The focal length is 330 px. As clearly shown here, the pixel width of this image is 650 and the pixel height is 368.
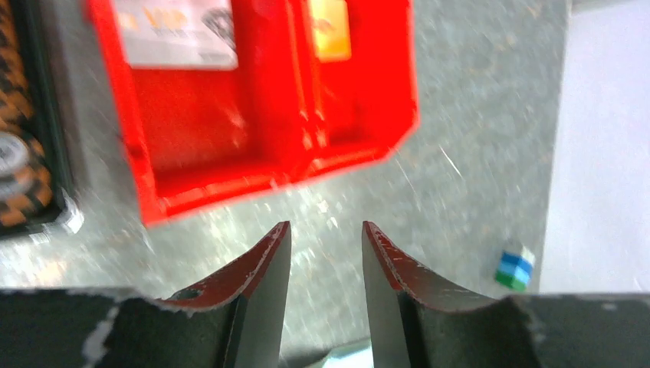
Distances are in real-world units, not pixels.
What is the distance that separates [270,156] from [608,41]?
28.70 inches

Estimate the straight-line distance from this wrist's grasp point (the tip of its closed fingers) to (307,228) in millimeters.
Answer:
205

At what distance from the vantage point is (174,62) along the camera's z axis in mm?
245

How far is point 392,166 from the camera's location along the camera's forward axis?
1.358 feet

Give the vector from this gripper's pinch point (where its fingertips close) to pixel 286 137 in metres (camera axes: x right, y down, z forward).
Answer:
(-0.033, -0.056, 0.115)

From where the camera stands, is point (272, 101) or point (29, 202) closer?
point (29, 202)

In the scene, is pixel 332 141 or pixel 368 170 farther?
pixel 368 170

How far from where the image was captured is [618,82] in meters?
0.63

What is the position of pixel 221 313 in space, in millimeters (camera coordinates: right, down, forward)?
(-17, 20, 51)

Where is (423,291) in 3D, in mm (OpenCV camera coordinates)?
(20, 23, 71)

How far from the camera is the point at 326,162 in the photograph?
29.8cm

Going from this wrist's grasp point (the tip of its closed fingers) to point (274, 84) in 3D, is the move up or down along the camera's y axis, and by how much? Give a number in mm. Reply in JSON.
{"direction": "up", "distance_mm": 97}

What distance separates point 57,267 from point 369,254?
0.24 m

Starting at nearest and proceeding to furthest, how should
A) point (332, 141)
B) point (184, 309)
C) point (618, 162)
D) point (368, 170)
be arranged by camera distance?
point (184, 309) < point (332, 141) < point (368, 170) < point (618, 162)

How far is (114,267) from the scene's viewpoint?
25.1cm

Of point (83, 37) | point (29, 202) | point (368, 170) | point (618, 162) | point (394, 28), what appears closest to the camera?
point (29, 202)

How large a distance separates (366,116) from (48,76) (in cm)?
25.9

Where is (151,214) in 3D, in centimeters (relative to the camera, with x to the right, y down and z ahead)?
(-11.7, 1.9, 21.5)

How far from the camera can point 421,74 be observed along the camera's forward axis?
0.42 m

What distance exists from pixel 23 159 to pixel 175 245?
0.12 meters

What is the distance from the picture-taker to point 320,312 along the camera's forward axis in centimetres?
37.8

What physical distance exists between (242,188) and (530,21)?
1.942ft

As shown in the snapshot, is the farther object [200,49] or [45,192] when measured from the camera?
[200,49]

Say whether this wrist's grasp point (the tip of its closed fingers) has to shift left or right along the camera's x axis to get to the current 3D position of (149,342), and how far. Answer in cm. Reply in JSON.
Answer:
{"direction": "left", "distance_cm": 1.8}

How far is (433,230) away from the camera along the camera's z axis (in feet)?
1.58

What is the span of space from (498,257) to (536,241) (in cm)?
15.9

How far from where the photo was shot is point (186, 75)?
260 mm
